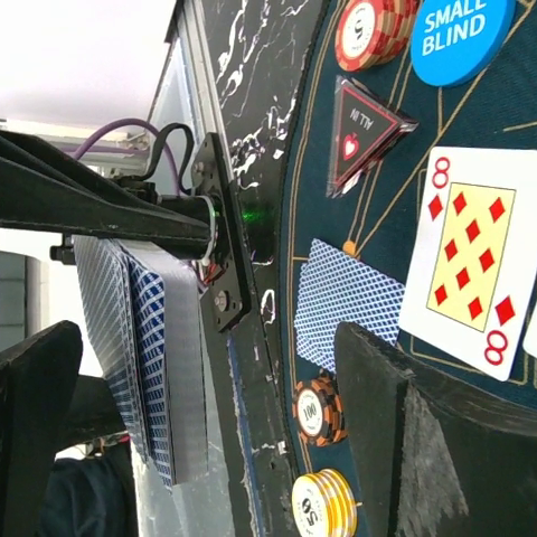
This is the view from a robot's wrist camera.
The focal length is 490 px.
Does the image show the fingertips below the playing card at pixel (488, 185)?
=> yes
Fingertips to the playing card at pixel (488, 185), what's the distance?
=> 13.2 cm
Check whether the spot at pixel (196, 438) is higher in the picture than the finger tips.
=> no
